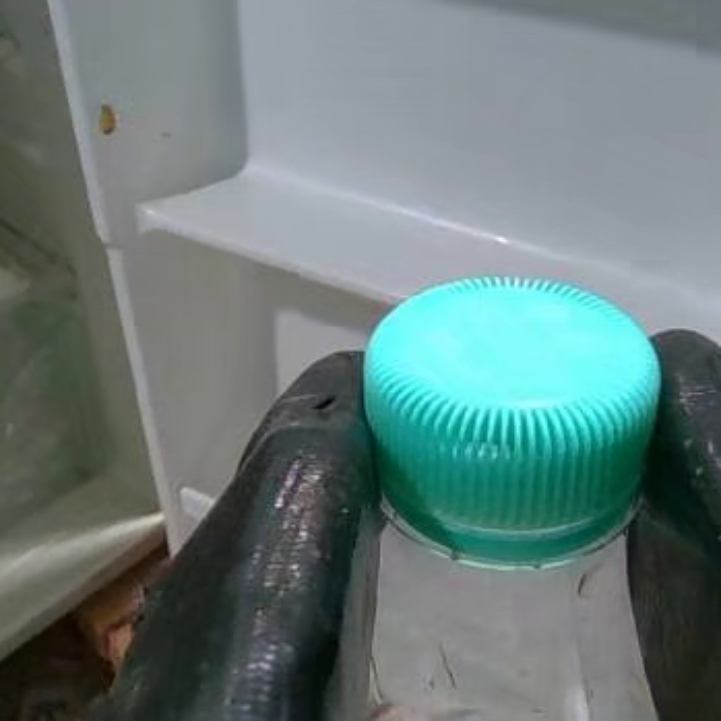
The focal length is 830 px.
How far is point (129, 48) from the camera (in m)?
0.39
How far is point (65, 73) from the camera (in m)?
0.38
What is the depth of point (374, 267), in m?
0.41
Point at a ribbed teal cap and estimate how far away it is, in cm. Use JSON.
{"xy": [511, 389], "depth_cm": 7.8}
